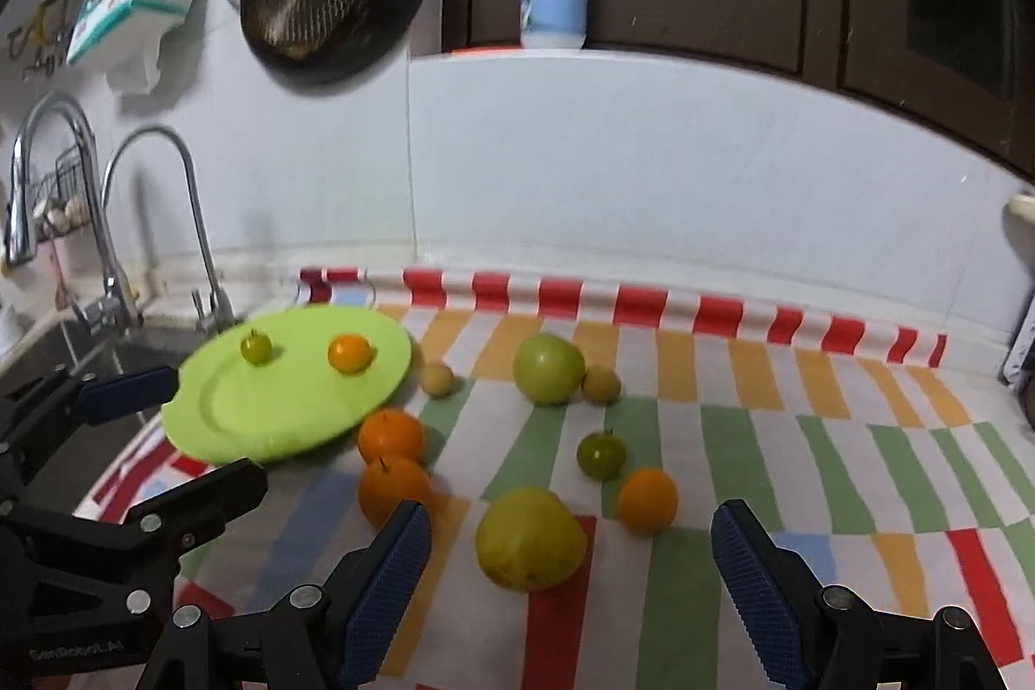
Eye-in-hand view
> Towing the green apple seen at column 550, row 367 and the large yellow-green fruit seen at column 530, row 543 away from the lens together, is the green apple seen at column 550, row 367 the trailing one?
no
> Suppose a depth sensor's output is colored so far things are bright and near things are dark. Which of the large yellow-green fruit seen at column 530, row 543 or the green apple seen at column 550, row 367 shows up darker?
the large yellow-green fruit
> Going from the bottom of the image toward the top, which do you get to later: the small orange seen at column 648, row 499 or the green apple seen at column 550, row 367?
the green apple
